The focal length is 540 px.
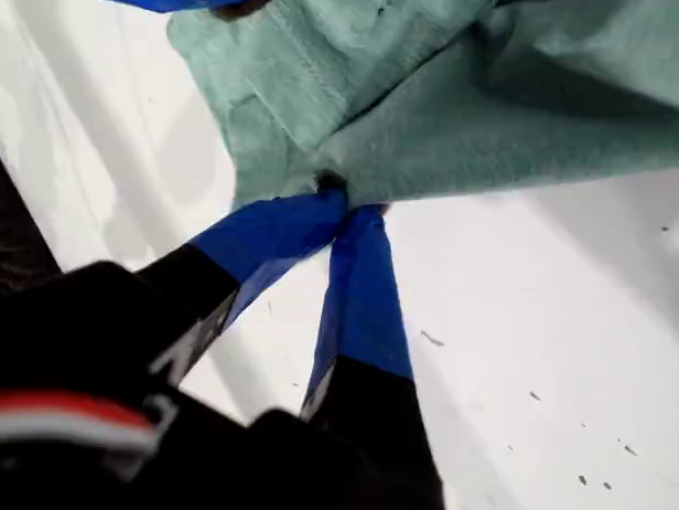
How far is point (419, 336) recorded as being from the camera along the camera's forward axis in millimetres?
289

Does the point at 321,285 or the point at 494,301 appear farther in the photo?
the point at 321,285

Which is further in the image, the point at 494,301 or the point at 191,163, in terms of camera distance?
the point at 191,163

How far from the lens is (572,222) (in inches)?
8.03

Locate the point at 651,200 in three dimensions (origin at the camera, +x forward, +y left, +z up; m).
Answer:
(0.181, -0.104, 0.018)

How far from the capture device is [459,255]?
0.814ft

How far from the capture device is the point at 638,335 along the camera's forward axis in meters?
0.204

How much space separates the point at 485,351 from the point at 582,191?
9.5 centimetres

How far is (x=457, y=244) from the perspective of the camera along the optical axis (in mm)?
246

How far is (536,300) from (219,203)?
0.234 meters

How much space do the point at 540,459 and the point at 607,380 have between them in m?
0.064

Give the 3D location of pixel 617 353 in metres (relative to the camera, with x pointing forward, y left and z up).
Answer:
(0.213, -0.109, -0.039)

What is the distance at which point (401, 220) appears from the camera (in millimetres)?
265

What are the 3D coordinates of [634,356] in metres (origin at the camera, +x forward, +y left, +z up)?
(0.209, -0.113, -0.039)

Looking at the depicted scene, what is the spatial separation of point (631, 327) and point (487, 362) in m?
0.073

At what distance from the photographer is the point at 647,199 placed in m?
0.182

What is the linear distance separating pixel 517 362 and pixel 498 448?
0.187 ft

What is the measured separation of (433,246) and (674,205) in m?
0.102

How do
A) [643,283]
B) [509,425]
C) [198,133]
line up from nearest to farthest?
[643,283], [509,425], [198,133]

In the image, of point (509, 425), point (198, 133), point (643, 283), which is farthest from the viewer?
point (198, 133)

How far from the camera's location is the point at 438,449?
312 mm

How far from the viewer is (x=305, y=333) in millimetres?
362
